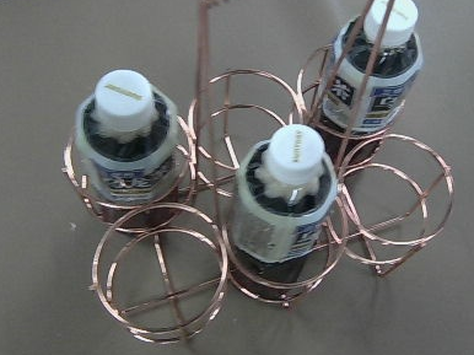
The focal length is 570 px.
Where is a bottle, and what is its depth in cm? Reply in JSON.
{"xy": [128, 123], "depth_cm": 31.2}
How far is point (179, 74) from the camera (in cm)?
56.6
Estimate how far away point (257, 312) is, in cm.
48.2
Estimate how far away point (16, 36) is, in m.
0.56
